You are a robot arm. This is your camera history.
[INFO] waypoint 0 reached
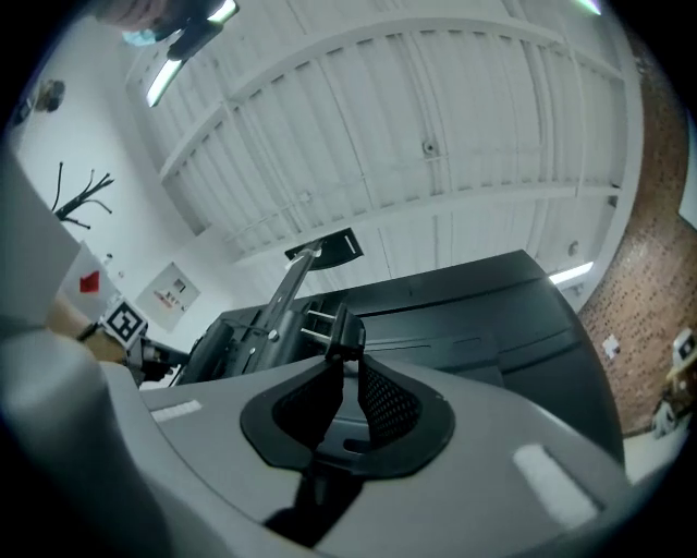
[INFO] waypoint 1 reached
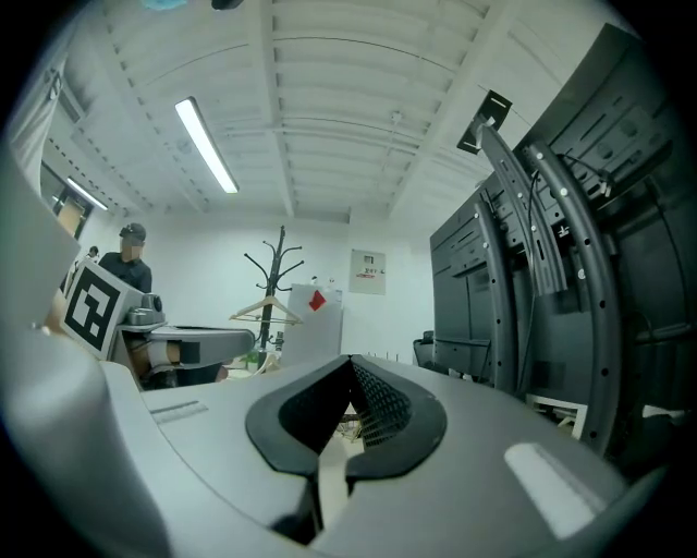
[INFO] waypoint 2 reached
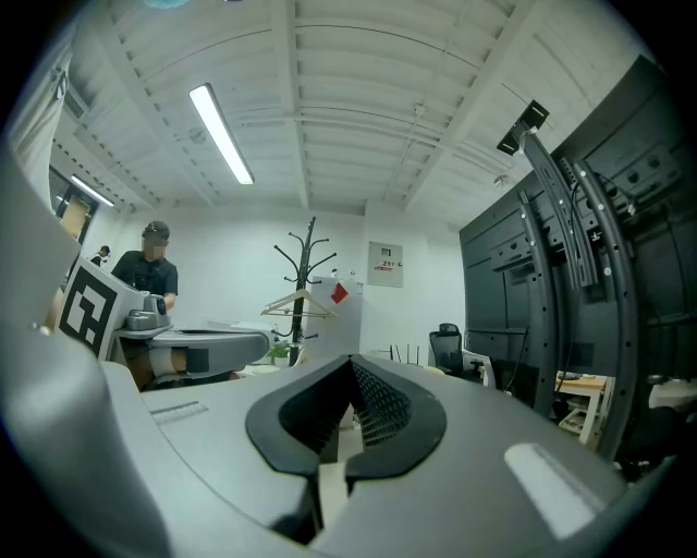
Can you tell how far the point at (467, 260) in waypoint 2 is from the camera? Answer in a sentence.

The point at (467, 260) in waypoint 2 lies at roughly 0.79 m from the camera.

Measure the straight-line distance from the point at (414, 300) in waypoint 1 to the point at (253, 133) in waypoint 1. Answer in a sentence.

From the point at (414, 300) in waypoint 1 to the point at (253, 133) in waypoint 1 it is 2.76 m.

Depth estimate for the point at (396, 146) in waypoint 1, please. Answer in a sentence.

Measured from the camera, the point at (396, 146) in waypoint 1 is 1.22 m away.

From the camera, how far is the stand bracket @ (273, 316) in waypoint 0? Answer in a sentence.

The estimated depth of the stand bracket @ (273, 316) in waypoint 0 from the camera is 0.29 m.

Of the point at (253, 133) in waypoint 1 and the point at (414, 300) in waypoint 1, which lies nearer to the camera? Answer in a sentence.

Of the point at (253, 133) in waypoint 1 and the point at (414, 300) in waypoint 1, the shallower in depth is the point at (253, 133) in waypoint 1.

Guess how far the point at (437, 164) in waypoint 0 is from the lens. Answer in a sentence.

The distance between the lens and the point at (437, 164) in waypoint 0 is 1.13 m.

